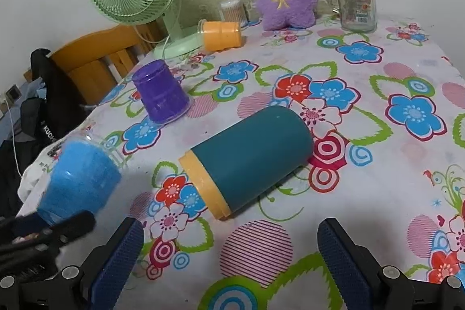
In image pixel coordinates, with x growing rightward, does the blue cup located at 86,177 have a larger x value than the purple cup located at 166,101? no
If someone denied that the purple cup located at 166,101 is farther from the camera than the blue cup located at 86,177, would they be wrong or right? wrong
To bring the blue cup located at 86,177 horizontally closer to the orange cup located at 219,34, is moving it leftward in the image the wrong way? yes
Which side of the photo, bottom or top, should a crop start from so that the orange cup located at 219,34 disappears before the purple cup located at 166,101? top
